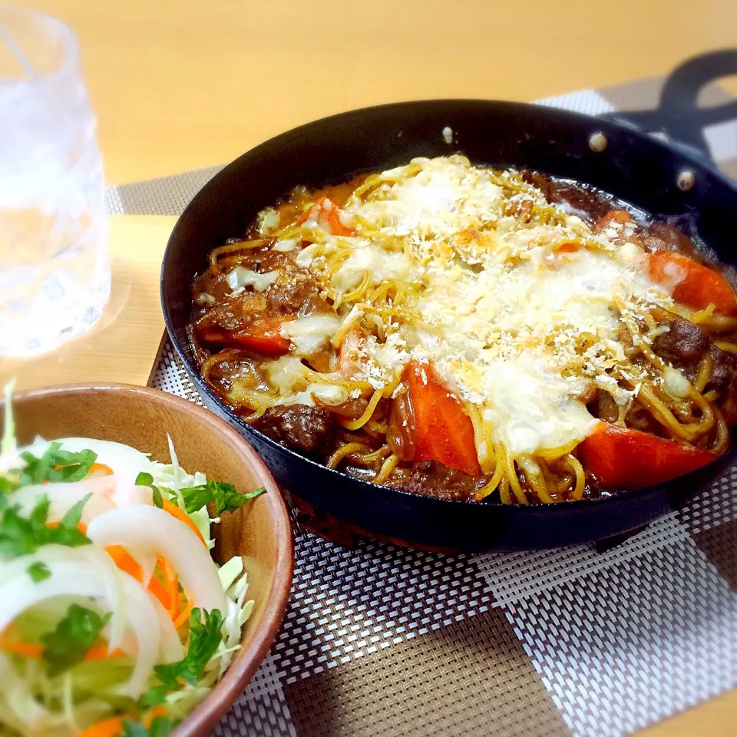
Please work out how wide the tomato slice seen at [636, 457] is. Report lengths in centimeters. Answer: 2.2 cm
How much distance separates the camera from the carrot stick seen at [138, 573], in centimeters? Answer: 32.3 cm
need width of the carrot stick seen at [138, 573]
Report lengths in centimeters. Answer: 0.3 cm
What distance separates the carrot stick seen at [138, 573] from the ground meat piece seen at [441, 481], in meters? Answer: 0.131 m
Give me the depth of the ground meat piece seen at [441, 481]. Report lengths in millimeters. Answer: 410 mm
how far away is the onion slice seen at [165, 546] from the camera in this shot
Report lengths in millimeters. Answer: 326 mm
